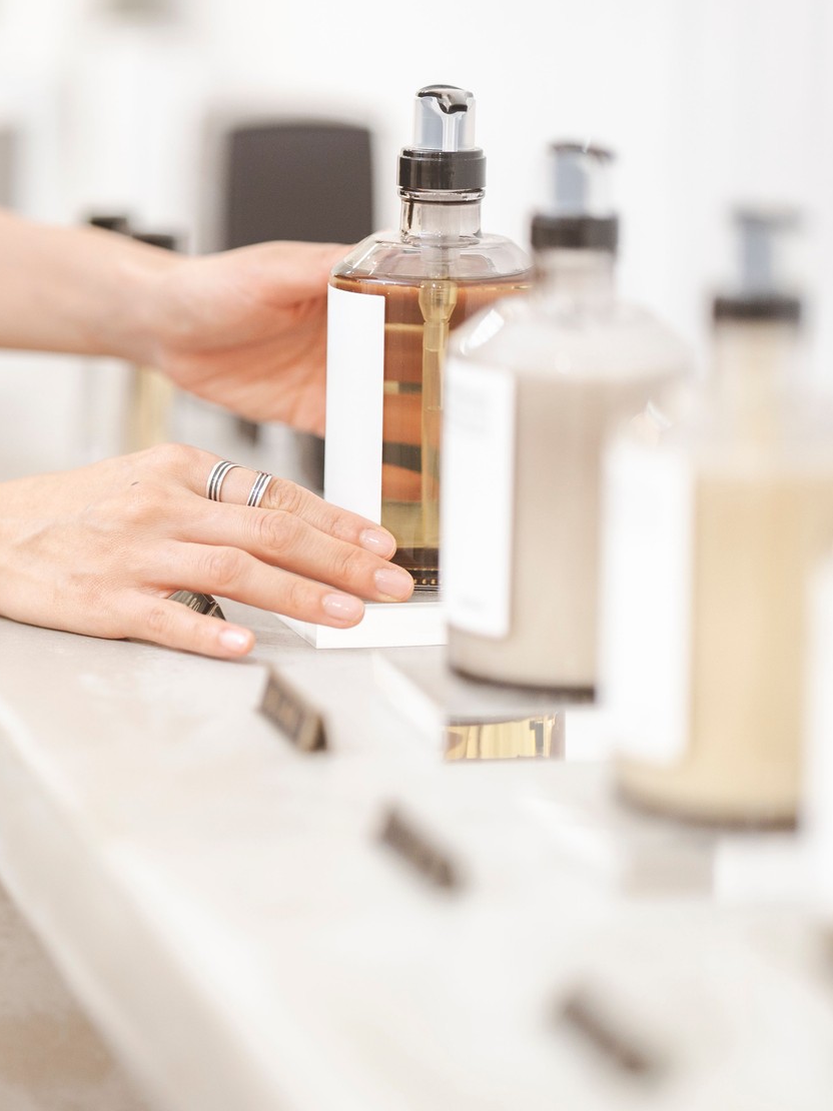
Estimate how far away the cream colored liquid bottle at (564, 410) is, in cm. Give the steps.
Edge pixels: (612, 156), (461, 674)
Real span ≈ 21.2 cm
Span in pixels = sqrt((612 - 461)^2 + (674 - 156)^2) = 540 px
Focal length ≈ 4040 px
Distance = focal length * real span / span in pixels = 4040 * 21.2 / 540 = 158.6 cm
